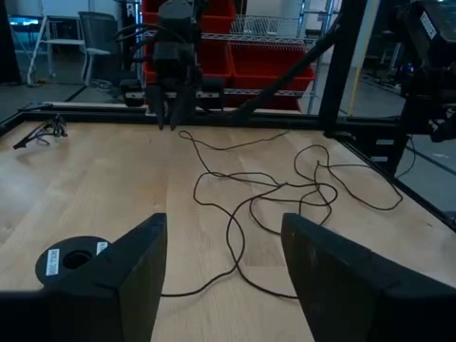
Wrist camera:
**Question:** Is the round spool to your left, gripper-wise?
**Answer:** Yep.

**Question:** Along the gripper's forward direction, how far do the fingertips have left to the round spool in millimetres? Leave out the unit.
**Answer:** 143

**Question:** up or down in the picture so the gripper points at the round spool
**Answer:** down

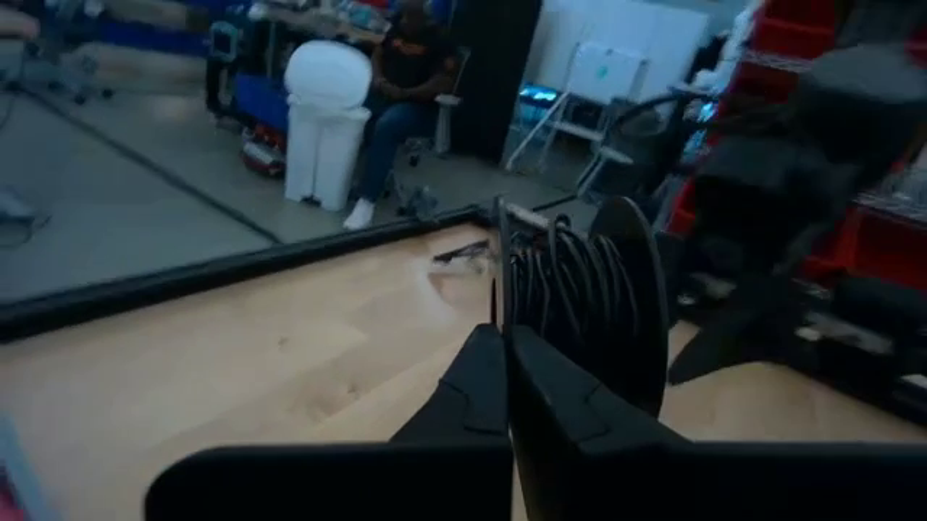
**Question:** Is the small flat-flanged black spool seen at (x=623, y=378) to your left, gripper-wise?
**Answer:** Nope.

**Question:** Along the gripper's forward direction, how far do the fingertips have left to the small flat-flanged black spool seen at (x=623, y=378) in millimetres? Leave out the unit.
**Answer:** 6

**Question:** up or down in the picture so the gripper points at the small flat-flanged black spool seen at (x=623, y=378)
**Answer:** down

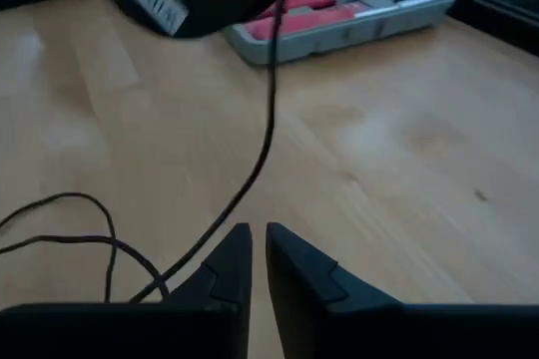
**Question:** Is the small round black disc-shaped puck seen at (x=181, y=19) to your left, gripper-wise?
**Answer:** Yep.

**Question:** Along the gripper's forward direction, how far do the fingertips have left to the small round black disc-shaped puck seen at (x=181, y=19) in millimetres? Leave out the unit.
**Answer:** 21

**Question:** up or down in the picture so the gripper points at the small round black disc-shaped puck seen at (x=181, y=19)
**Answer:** up

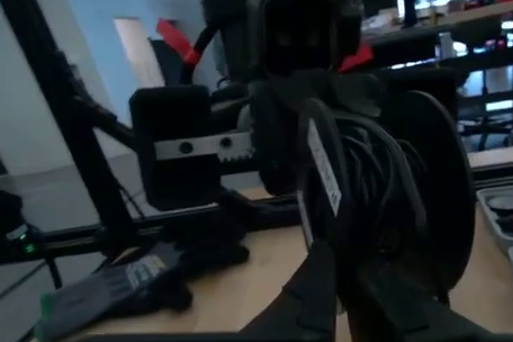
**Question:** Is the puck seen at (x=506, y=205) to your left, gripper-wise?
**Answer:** Nope.

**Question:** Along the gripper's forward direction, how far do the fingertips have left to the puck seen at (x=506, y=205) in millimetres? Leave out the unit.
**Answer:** 287

